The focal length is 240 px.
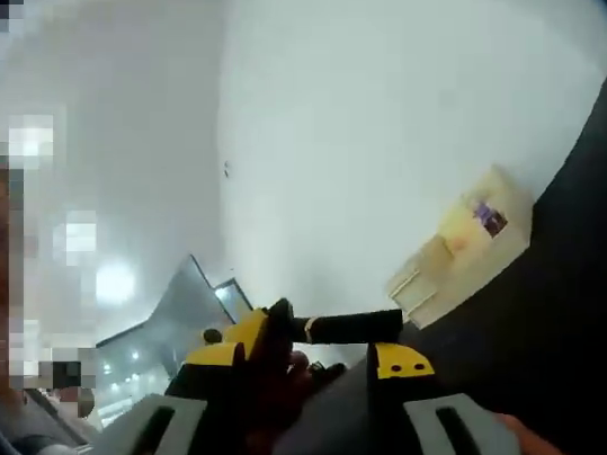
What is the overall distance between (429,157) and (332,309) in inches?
37.66

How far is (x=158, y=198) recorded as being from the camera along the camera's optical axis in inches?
68.12

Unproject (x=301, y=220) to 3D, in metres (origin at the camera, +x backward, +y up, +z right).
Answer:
(-1.153, 0.036, -0.011)

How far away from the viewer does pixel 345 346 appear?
129.2cm

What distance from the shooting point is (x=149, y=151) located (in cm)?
143.0

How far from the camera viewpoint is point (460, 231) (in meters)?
0.451

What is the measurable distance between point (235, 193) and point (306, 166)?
94.3cm

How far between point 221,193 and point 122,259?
4.034ft

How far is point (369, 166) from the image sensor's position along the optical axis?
70.5cm

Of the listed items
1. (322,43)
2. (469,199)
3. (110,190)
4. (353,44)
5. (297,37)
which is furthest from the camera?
(110,190)

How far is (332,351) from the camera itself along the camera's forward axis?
1.472 meters

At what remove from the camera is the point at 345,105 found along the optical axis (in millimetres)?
681

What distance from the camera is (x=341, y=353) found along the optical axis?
1371mm

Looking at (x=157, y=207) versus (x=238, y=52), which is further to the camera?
(x=157, y=207)

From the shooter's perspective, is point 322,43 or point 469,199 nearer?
point 469,199

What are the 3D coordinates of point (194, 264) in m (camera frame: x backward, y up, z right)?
(-0.888, -0.146, -0.444)

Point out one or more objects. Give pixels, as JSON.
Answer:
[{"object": "dark band", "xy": [355, 328]}]

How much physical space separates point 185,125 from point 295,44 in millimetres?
1134
